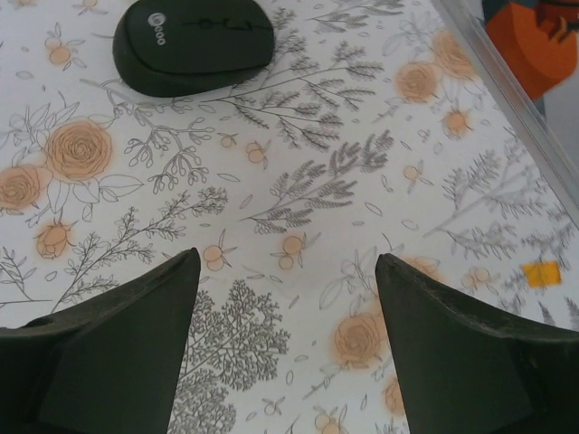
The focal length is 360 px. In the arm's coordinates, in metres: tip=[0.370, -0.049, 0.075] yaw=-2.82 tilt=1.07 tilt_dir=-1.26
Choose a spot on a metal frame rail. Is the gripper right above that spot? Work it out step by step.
Metal frame rail: pixel (516, 90)
Where the gripper would land: (284, 269)
Offset right in the picture ≈ 0.171 m
Offset up in the picture ≈ 0.135 m
Picture right, in the arm's axes = (cos(yaw), sin(yaw)) = (cos(-2.82), sin(-2.82)) = (-0.949, -0.316)
Picture up, in the arm's axes = (-sin(yaw), cos(yaw)) = (0.316, -0.949)
Move = offset right × picture right + offset up × picture up = 0.171 × (-0.949, -0.316) + 0.135 × (0.316, -0.949) = (-0.120, -0.182) m
Goal = tip + move = (0.370, -0.049) + (-0.120, -0.182) = (0.250, -0.231) m
Distance to move = √((-0.120)² + (-0.182)²) = 0.218 m
Lined up (within 0.02 m)? 0.218 ≥ 0.02, so no
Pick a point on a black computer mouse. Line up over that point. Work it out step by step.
Black computer mouse: pixel (194, 41)
Where the gripper would land: (284, 269)
Offset right in the picture ≈ -0.055 m
Offset up in the picture ≈ 0.130 m
Picture right, in the arm's axes = (cos(yaw), sin(yaw)) = (cos(-2.82), sin(-2.82)) = (-0.949, -0.316)
Picture up, in the arm's axes = (-sin(yaw), cos(yaw)) = (0.316, -0.949)
Move = offset right × picture right + offset up × picture up = -0.055 × (-0.949, -0.316) + 0.130 × (0.316, -0.949) = (0.093, -0.106) m
Goal = tip + move = (0.370, -0.049) + (0.093, -0.106) = (0.463, -0.155) m
Distance to move = √(0.093² + (-0.106)²) = 0.141 m
Lined up before moving (within 0.02 m)? 0.141 ≥ 0.02, so no
